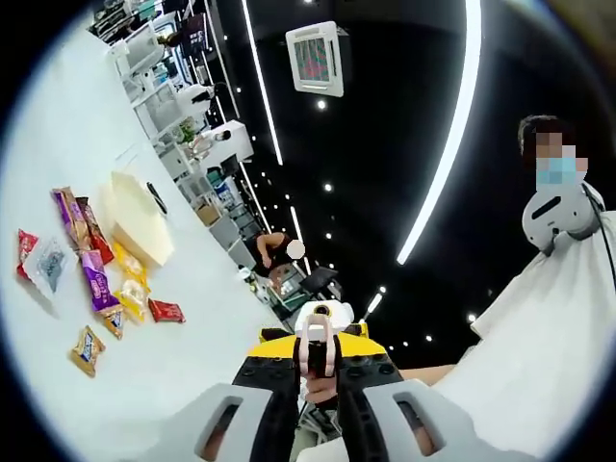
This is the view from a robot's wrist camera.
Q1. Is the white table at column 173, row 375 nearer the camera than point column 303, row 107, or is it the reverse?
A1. The white table at column 173, row 375

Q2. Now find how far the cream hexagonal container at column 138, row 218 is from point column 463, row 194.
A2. 2.48 m

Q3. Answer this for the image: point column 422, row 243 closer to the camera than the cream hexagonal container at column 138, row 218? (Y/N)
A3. N

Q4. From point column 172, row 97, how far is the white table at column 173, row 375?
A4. 1.89 m

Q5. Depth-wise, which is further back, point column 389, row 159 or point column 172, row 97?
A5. Point column 389, row 159

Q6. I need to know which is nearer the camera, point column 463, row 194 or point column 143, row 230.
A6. Point column 143, row 230

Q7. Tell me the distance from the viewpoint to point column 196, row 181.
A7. 2.62 m

